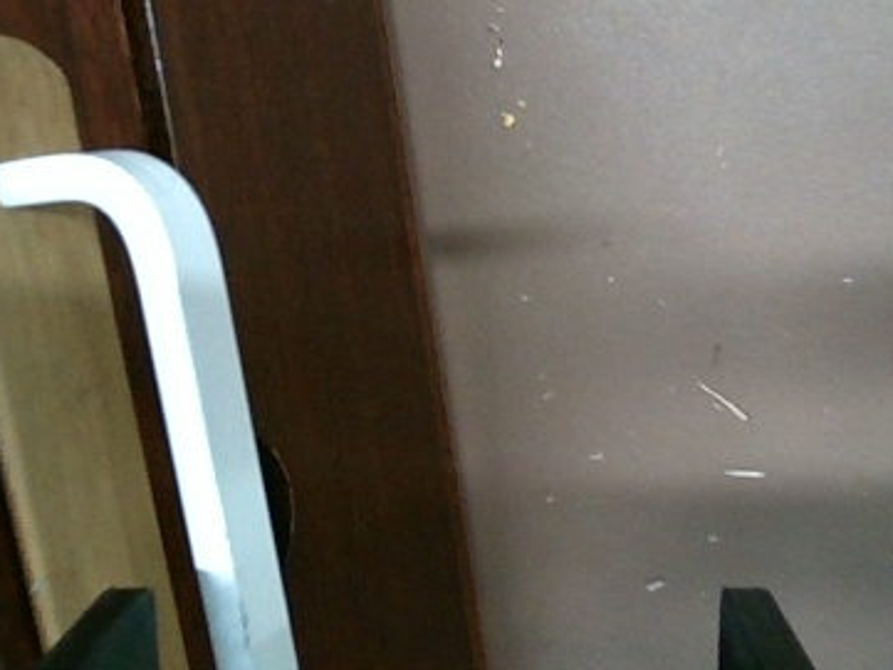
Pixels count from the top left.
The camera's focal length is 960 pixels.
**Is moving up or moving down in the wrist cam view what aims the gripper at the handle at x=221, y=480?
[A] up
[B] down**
[A] up

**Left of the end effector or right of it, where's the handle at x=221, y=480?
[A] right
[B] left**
[B] left

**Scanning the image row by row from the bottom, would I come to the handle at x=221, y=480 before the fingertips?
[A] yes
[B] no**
[B] no

